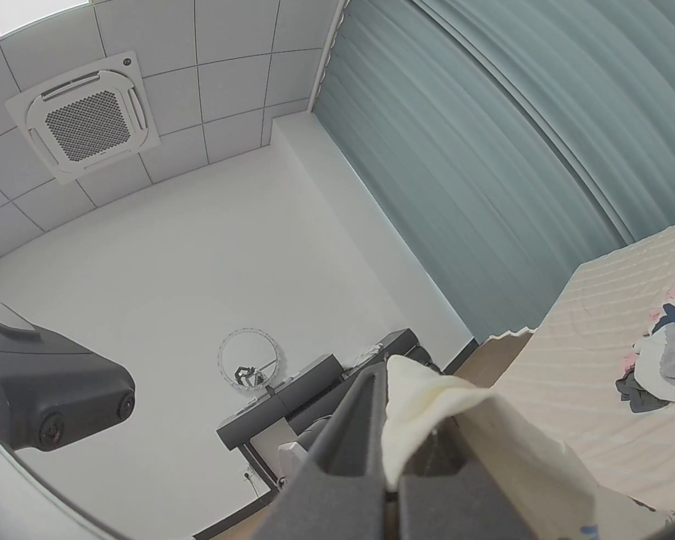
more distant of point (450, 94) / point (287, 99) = point (287, 99)
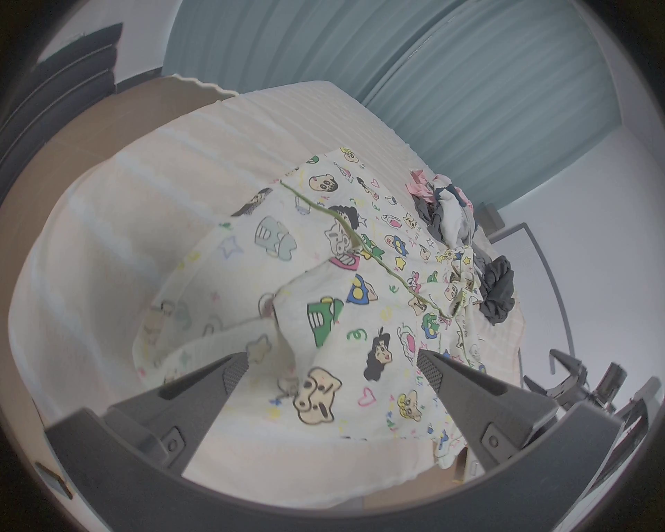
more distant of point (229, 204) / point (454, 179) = point (454, 179)
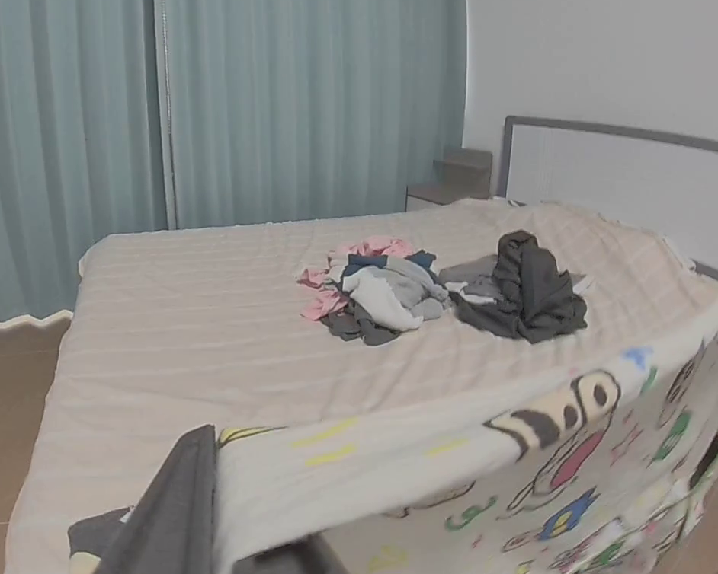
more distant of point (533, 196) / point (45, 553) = point (533, 196)
